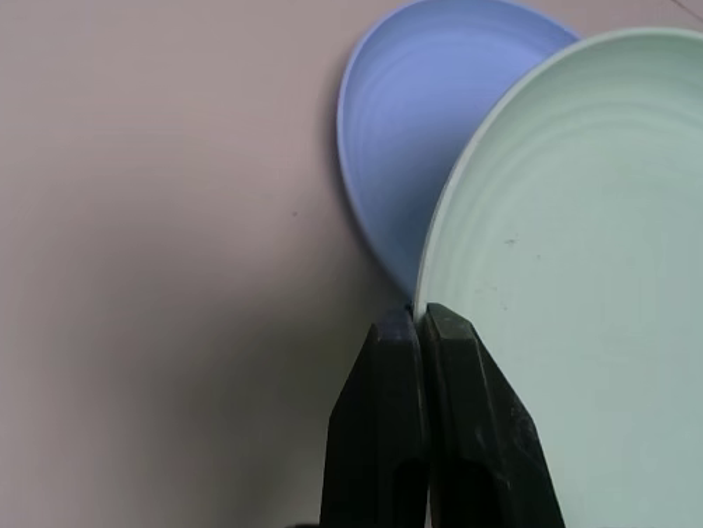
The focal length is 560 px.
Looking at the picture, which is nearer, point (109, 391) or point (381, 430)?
point (381, 430)

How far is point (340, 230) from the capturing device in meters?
0.24

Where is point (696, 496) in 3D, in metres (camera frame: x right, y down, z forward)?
(0.094, 0.063, 0.145)

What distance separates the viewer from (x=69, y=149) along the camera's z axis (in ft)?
0.70

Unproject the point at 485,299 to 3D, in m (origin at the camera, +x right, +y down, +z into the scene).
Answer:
(0.033, 0.009, 0.135)

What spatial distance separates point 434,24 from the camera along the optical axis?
0.28 m

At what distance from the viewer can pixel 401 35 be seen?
0.27m

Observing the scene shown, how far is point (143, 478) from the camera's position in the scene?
0.19m

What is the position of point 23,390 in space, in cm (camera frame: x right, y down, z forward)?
(-10.8, 4.2, 18.3)

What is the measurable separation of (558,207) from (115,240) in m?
0.16

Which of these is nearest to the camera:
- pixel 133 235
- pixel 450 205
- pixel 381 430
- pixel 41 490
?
pixel 381 430

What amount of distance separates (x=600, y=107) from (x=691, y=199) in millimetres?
42

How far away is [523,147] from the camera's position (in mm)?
140

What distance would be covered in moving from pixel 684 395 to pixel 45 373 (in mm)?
198

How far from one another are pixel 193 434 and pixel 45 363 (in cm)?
5.6

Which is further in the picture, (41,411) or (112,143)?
(112,143)

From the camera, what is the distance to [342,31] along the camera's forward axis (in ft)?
0.91

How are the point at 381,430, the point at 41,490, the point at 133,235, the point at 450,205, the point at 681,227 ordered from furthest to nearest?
the point at 133,235 > the point at 41,490 > the point at 681,227 > the point at 450,205 > the point at 381,430

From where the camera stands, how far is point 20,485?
17.4 cm

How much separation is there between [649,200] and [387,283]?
114 millimetres

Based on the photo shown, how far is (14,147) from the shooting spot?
0.21 m

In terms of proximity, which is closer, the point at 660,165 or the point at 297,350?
the point at 660,165

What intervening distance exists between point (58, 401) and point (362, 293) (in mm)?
120
